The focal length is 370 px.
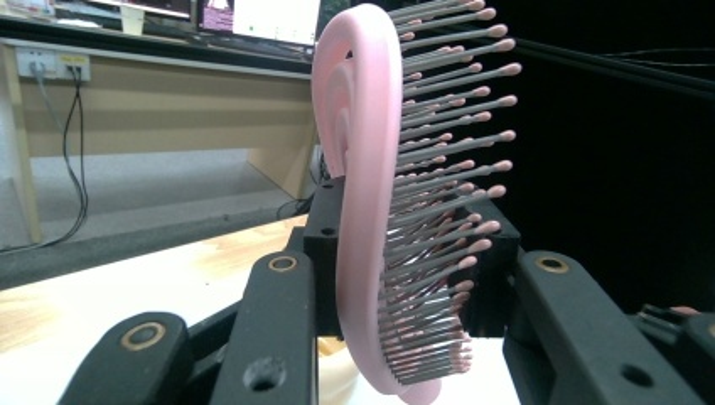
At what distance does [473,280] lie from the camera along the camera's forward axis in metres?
0.086

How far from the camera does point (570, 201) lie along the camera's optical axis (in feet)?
3.588

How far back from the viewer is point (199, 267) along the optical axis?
448mm

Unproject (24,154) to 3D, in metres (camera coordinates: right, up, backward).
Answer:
(-1.103, 0.161, -1.204)

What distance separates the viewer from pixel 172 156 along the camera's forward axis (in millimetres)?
2174

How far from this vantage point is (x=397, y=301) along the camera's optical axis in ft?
0.286

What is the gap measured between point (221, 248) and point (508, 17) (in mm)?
1084

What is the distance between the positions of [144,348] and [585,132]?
1222 millimetres

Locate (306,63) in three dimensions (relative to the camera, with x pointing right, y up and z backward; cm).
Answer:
(-18.9, 51.4, -134.7)

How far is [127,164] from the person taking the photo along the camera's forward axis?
1971 millimetres

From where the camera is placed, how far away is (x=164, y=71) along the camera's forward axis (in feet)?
4.381

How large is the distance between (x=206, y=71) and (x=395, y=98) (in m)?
1.571

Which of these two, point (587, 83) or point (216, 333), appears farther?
point (587, 83)

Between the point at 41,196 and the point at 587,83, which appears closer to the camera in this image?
the point at 587,83

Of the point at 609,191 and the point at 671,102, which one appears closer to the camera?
the point at 671,102

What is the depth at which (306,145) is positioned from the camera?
1929mm
